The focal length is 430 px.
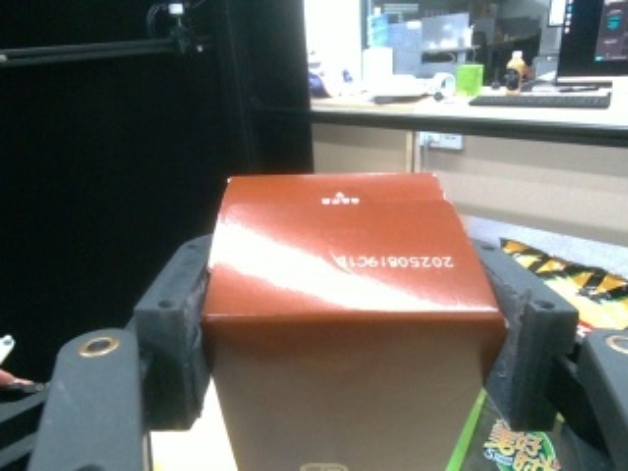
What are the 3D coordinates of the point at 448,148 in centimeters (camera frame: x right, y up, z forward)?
(51.1, 33.4, 164.9)

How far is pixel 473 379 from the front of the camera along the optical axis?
0.280ft

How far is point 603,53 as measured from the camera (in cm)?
157.9

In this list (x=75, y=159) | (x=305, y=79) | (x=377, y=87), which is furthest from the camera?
(x=377, y=87)

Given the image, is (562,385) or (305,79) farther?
(305,79)

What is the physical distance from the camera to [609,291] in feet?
1.092

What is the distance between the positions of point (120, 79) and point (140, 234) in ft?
1.594

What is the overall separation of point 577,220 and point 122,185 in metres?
1.494

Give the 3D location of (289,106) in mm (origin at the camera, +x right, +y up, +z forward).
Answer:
(-85, 439, 1457)

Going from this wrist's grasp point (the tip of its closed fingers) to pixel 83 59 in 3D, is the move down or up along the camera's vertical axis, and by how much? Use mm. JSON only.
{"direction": "up", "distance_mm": 486}

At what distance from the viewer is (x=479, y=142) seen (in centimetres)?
155.7

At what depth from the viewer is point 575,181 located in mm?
1409

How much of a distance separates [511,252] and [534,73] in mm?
1685

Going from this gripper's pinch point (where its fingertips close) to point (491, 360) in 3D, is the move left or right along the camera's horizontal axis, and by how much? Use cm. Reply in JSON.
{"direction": "right", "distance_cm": 2.9}

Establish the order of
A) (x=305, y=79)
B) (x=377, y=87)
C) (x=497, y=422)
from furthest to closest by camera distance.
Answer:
(x=377, y=87), (x=305, y=79), (x=497, y=422)

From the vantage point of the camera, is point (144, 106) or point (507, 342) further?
point (144, 106)

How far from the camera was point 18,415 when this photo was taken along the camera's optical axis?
6.4cm

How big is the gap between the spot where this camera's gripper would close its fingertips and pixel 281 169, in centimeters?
149.7

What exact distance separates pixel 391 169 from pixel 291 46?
719mm

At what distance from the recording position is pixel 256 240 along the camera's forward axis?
0.090m

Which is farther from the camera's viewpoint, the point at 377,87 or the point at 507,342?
the point at 377,87

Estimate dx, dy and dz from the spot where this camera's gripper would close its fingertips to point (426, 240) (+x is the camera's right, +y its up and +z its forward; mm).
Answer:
(19, 6, -23)

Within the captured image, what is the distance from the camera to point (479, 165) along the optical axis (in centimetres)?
159.7

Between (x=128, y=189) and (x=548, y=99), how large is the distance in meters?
1.439

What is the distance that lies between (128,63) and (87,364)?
1404mm

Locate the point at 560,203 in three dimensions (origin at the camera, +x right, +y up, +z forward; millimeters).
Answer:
(831, 109, 1469)

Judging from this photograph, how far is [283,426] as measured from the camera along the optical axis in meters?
0.093
